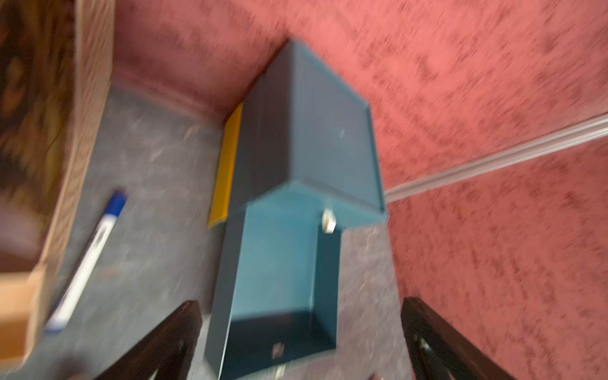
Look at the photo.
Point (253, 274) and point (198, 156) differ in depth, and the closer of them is point (253, 274).
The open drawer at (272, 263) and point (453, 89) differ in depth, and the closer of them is the open drawer at (272, 263).
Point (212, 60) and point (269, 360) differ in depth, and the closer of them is point (269, 360).
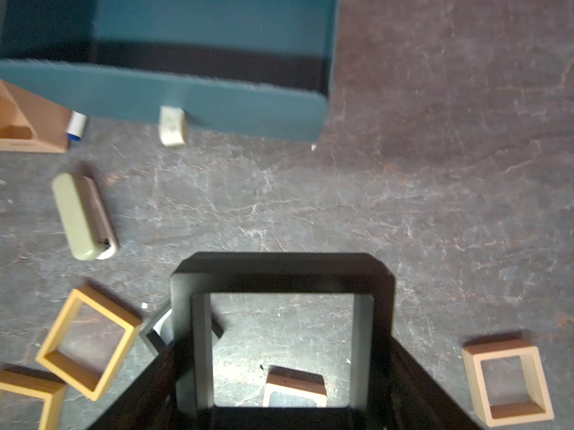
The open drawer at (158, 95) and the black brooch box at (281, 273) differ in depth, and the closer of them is the black brooch box.
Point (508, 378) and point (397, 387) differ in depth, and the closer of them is point (397, 387).
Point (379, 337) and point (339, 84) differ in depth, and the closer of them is point (379, 337).
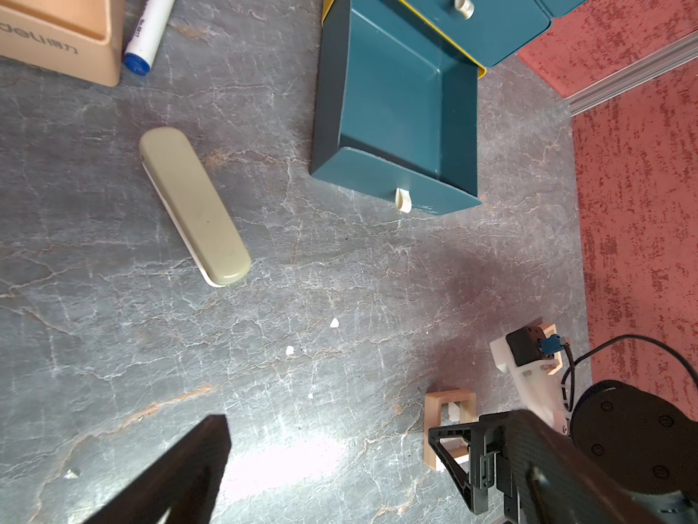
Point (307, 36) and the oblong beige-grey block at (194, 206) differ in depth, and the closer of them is the oblong beige-grey block at (194, 206).
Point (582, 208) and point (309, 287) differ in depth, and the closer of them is point (309, 287).
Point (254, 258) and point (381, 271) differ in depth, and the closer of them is point (254, 258).
